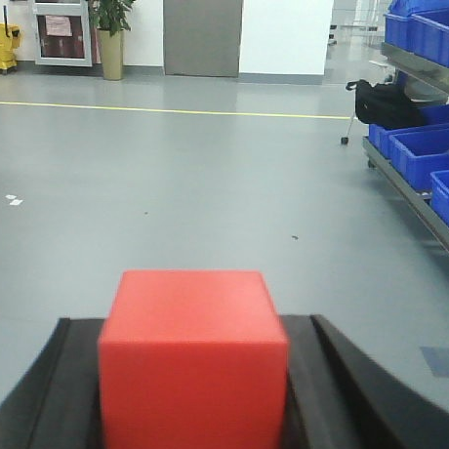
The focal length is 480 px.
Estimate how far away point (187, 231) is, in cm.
217.3
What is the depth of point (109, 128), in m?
3.580
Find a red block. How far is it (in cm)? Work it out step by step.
Location: (192, 342)
Endpoints: (100, 369), (286, 369)
Size in the image = 286 − 100 = 186 px
Physical size ≈ 3.2 cm
Distance from the camera = focal length × physical size ÷ size in the image = 480 × 3.2 ÷ 186 = 8.3 cm
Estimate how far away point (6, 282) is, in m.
1.804
